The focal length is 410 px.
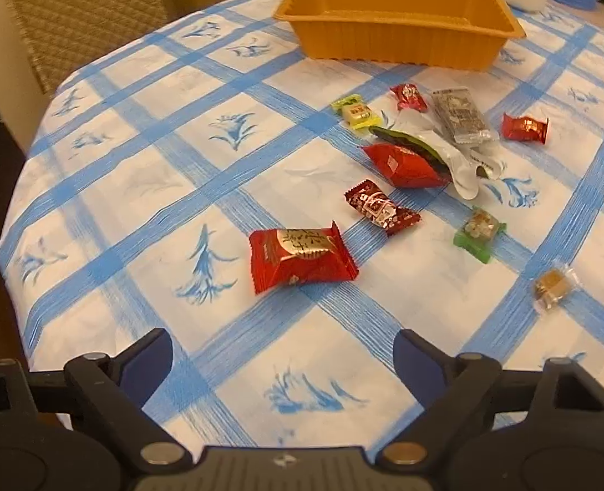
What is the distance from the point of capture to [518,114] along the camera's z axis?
1.219 feet

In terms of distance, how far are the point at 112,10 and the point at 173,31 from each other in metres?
0.635

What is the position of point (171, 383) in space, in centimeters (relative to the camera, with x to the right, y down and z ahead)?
(-8.2, 8.8, 24.3)

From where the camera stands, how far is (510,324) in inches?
9.65

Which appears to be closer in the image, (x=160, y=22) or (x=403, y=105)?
(x=403, y=105)

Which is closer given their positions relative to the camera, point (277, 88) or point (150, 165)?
point (150, 165)

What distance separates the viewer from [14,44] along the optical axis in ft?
3.155

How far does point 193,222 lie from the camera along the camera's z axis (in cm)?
31.9

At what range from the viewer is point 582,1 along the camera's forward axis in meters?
0.553

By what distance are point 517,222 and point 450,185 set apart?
0.063 meters

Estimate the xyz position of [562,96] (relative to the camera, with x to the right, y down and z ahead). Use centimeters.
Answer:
(30.4, -16.8, 38.7)

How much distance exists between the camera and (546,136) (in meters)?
0.348

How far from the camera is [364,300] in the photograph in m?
0.267

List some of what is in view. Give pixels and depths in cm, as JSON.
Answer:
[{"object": "orange tray", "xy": [397, 32], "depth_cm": 39.0}, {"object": "worktop", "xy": [140, 193], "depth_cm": 34.6}]

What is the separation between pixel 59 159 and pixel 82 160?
3.5cm

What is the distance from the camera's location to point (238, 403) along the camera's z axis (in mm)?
233

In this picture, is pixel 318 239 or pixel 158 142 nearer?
pixel 318 239

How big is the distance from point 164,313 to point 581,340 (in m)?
0.290
